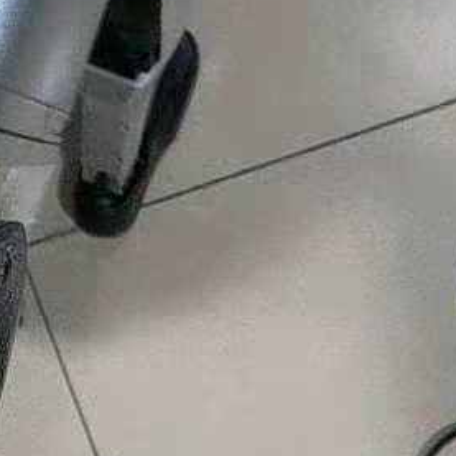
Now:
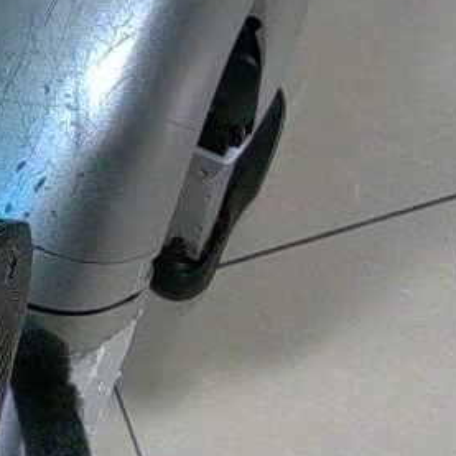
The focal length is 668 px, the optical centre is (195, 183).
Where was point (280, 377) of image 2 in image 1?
[206, 310]
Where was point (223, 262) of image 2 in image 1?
[146, 202]
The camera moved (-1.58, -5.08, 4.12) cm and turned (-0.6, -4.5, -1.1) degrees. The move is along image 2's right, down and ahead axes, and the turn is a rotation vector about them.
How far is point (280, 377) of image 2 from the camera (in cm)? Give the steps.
Match in image 1: (206, 310)
Lens distortion: small
Corrected for the turn = (206, 310) rotated by (0.6, 4.5, 1.1) degrees = (256, 304)
Parallax in y = 304 − 377 = -73 px
Pixels from centre = 304 − 183 = 121 px
Depth = (focal length × move down − pixels from centre × move ahead) ÷ parallax = (668 × (-5.08) − 121 × 4.12) ÷ (-73) = (-3393.44 − 498.52) ÷ (-73) = -3891.96 ÷ (-73) = 53.3 cm
